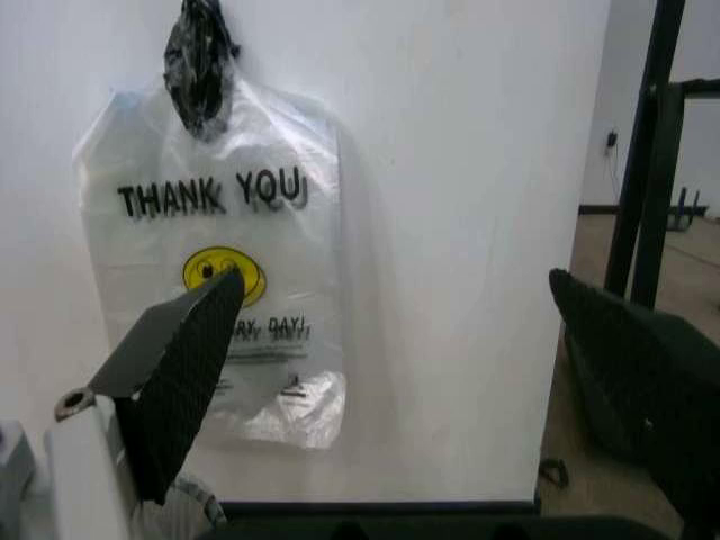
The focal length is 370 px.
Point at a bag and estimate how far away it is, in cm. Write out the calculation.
Pixel: (196, 194)
Opposite edges: (85, 230), (338, 223)
Span in pixels = √((338 - 85)² + (230 - 223)²) = 253 px
True span ≈ 33.1 cm
Depth = focal length × true span / span in pixels = 370 × 33.1 / 253 = 48.4 cm
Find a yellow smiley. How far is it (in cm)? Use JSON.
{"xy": [208, 261], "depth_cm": 48.4}
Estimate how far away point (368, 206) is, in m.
0.505
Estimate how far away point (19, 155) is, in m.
0.485
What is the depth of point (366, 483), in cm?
62.2
